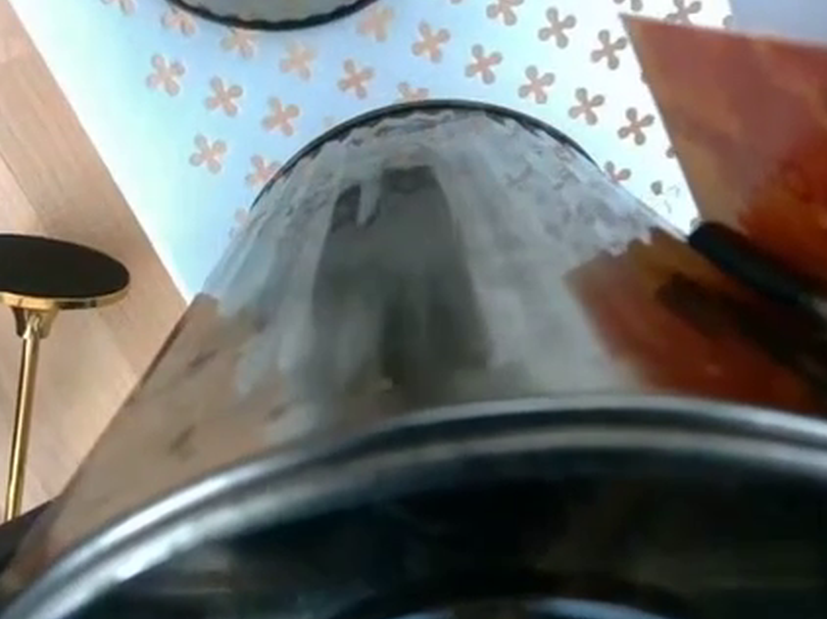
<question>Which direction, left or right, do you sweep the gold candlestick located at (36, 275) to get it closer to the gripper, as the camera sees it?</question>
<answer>right</answer>
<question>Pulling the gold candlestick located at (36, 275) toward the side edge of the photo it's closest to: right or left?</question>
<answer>left</answer>
